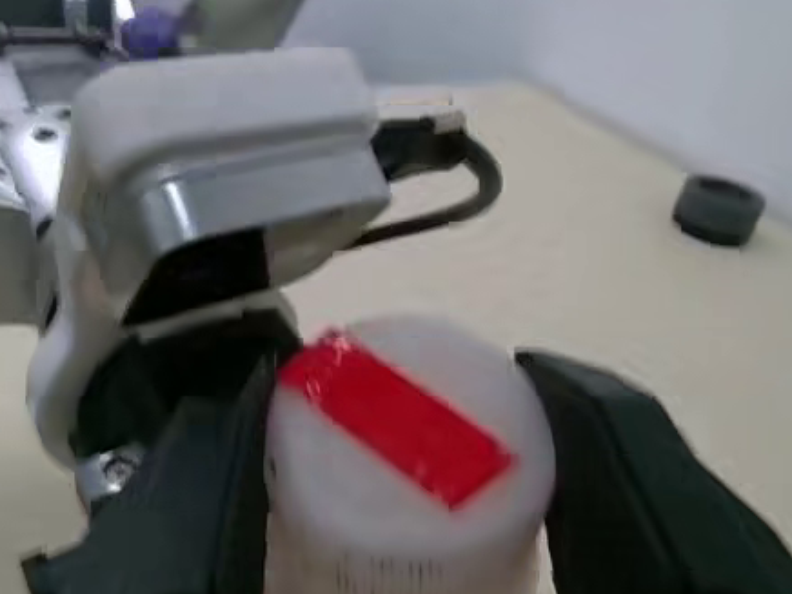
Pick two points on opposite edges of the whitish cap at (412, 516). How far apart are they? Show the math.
Physical span ≈ 3.1 cm
Edges: (272, 515), (539, 518)
Span in the image = sqrt((539 - 272)^2 + (518 - 515)^2) = 267 px
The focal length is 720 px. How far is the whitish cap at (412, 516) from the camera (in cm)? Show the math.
Depth = focal length * physical span / span in the image = 720 * 3.1 / 267 = 8.4 cm
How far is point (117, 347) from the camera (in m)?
0.150
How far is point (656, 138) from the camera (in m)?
0.713
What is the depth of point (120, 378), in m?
0.150
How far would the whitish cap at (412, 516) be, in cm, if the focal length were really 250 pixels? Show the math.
Depth = focal length * physical span / span in the image = 250 * 3.1 / 267 = 2.9 cm
